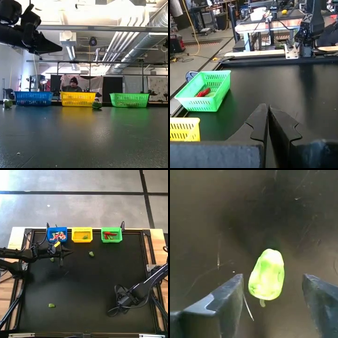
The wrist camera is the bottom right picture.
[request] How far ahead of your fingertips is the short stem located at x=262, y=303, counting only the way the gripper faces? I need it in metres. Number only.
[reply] 0.034
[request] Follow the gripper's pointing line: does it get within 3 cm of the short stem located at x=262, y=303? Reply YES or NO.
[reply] NO
